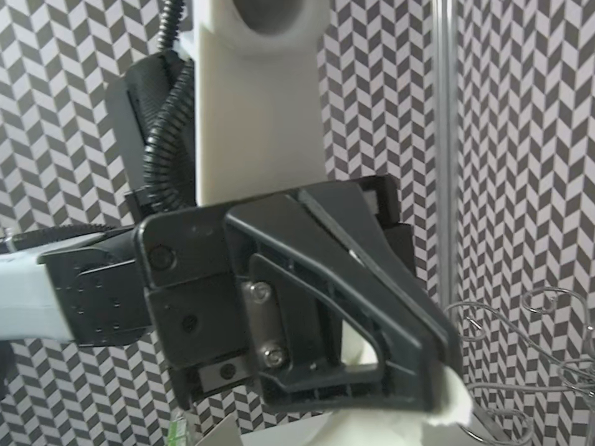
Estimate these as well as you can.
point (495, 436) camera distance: 67 centimeters
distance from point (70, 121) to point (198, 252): 66 centimeters
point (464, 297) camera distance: 76 centimeters
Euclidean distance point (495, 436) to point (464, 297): 23 centimeters
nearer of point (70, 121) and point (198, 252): Point (198, 252)
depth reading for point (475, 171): 70 centimeters
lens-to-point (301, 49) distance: 14 centimeters
